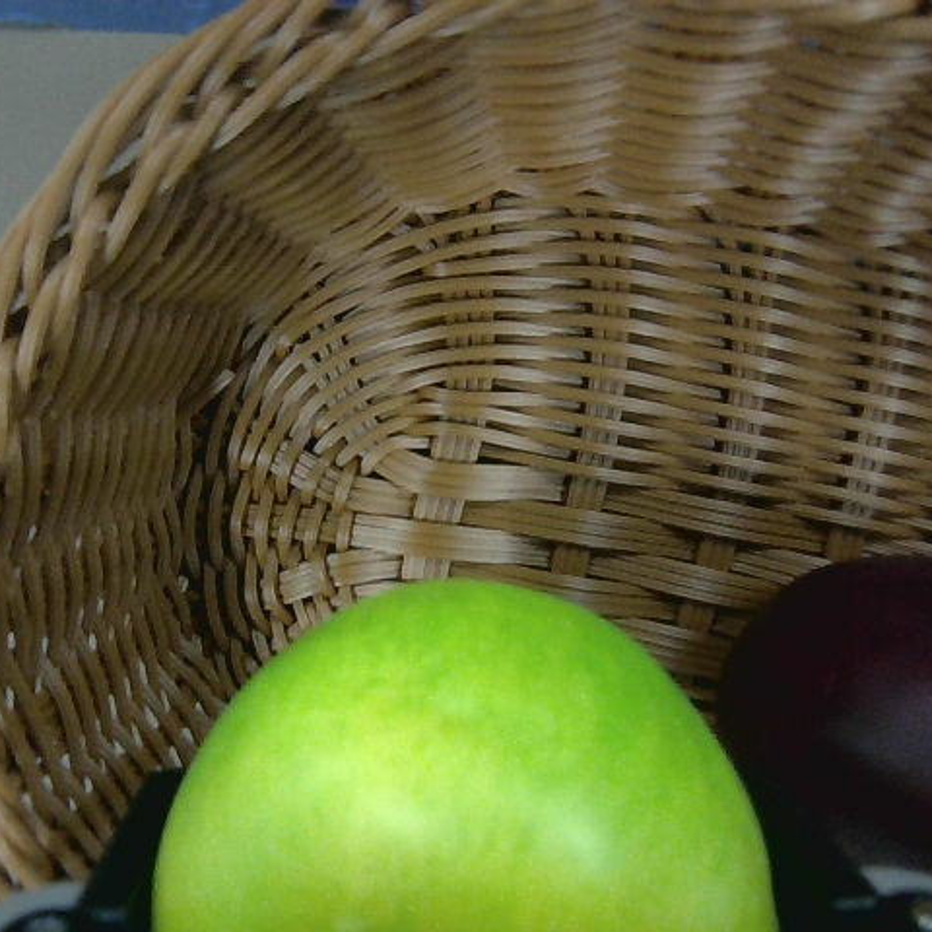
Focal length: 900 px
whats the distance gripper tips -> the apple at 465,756 about 30 mm
